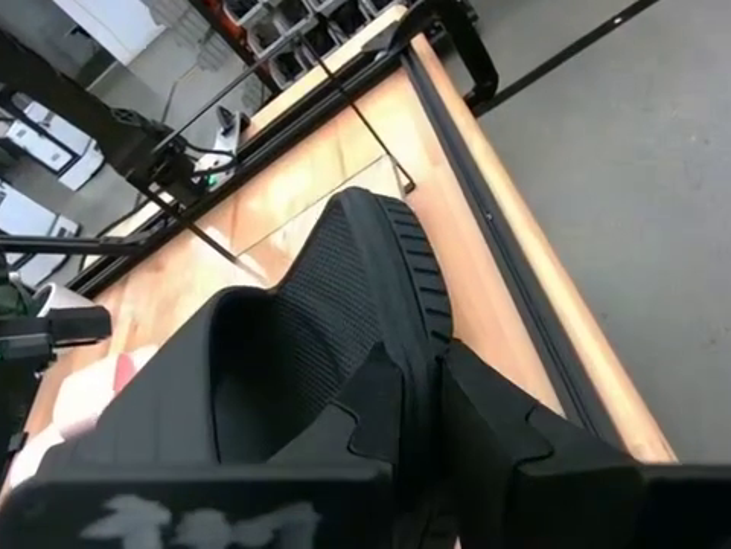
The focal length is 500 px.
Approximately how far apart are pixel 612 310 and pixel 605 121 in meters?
0.683

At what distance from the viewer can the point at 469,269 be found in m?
0.383

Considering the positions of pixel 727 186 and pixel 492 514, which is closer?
pixel 492 514

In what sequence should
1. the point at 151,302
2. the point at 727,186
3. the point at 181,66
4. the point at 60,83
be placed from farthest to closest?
the point at 181,66 > the point at 727,186 > the point at 151,302 > the point at 60,83

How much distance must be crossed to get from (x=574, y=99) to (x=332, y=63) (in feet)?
3.873

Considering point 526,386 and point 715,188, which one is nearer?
point 526,386

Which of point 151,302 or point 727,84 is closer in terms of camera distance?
point 151,302

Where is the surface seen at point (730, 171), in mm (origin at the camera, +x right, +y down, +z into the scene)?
(896, -252, 1202)

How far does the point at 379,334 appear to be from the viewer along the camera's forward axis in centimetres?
10.8

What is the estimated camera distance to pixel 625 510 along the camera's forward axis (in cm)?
3.7

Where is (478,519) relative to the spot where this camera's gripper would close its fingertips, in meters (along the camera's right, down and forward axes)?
(0.006, 0.017, -0.037)

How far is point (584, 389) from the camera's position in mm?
270

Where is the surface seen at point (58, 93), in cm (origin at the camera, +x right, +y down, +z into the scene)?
(-35.6, -21.0, 57.1)

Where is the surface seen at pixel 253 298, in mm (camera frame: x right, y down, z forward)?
(-32, 7, 141)

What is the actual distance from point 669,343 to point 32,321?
116.4 centimetres

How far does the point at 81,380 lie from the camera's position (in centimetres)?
57.7

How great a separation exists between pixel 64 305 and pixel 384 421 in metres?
0.856

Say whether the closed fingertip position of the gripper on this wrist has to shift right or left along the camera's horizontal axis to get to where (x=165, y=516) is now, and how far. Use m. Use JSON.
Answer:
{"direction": "left", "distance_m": 0.025}

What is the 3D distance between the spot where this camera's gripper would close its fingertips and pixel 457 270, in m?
0.290

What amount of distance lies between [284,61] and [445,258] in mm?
2290

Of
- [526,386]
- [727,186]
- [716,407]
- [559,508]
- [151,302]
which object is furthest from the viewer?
[727,186]

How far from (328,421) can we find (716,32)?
189.9 cm

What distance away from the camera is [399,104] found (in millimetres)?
594

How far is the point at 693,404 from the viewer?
976mm

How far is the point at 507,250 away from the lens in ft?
1.178

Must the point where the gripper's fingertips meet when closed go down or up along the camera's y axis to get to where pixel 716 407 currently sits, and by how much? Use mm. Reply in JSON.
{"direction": "down", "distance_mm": 240}

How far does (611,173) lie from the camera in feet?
4.632
